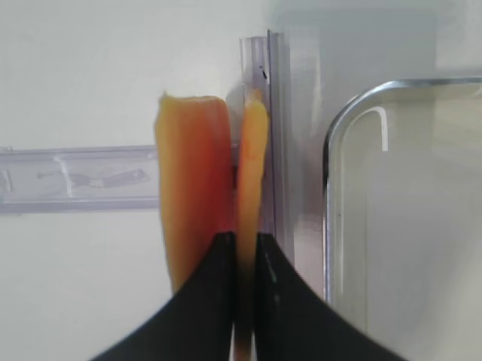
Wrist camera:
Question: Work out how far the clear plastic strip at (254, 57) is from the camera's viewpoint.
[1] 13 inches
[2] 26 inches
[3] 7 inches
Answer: 3

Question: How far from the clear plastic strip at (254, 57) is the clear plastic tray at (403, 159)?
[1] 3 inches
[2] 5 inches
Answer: 1

